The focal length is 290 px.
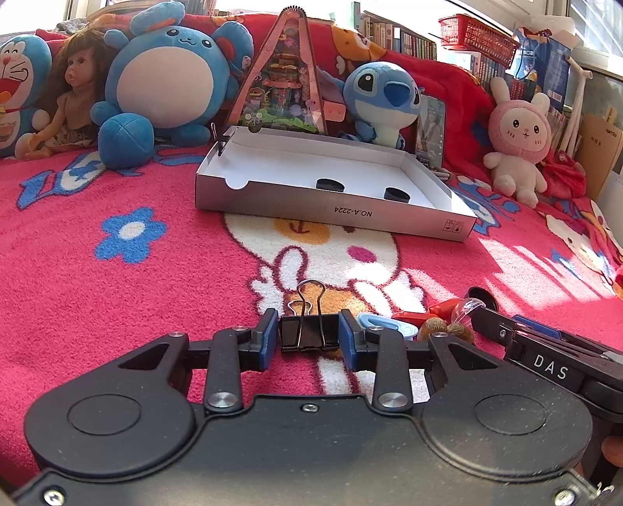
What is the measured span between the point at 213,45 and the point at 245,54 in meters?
0.056

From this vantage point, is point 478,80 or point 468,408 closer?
point 468,408

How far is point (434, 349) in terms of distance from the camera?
0.282 feet

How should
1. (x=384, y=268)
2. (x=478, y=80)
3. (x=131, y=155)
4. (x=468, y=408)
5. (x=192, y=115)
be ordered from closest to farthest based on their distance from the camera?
(x=468, y=408), (x=384, y=268), (x=131, y=155), (x=192, y=115), (x=478, y=80)

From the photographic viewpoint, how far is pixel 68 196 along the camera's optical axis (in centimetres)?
23.3

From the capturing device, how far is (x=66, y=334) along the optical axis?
4.79 inches

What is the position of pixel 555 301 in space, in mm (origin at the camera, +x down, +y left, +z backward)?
(66, -286, -243)

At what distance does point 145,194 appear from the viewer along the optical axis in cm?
26.2

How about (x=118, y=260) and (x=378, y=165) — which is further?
(x=378, y=165)

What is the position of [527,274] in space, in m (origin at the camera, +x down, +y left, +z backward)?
(0.036, -0.265, -0.280)

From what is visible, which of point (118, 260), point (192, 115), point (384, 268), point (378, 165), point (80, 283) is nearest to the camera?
point (80, 283)

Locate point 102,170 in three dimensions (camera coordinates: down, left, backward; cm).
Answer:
(-9.5, 26.2, -29.1)

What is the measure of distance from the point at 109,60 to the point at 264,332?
0.484 m

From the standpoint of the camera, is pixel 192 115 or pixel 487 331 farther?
pixel 192 115

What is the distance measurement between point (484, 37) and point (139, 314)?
0.850m

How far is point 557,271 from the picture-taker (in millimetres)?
307

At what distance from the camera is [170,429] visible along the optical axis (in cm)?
4.5

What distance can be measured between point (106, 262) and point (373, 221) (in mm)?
242

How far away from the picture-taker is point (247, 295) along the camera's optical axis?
0.187 meters

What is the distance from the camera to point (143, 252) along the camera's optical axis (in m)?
0.197

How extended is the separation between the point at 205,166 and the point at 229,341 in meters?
0.227

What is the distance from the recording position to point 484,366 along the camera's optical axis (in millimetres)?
74

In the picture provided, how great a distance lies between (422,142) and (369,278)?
1.481 feet
